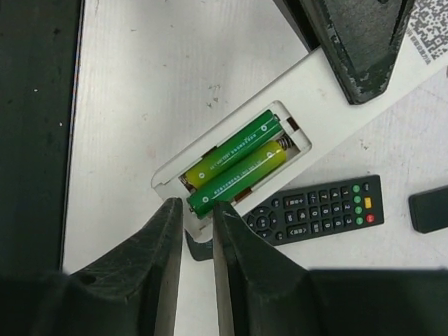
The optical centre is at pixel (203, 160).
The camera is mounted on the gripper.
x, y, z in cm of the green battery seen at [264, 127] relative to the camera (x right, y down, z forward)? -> (2.3, -1.3, 15.1)
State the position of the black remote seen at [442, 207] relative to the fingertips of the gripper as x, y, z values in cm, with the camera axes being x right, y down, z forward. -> (23.2, 2.6, 22.5)
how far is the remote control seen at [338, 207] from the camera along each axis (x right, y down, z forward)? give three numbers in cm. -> (12.0, 4.2, 35.0)
